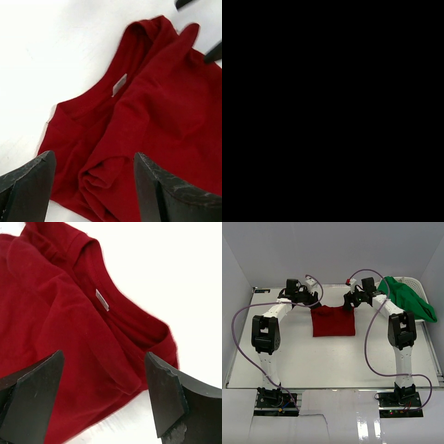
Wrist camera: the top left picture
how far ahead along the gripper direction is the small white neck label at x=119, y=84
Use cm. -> approx. 13.3 cm
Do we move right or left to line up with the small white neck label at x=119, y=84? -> right
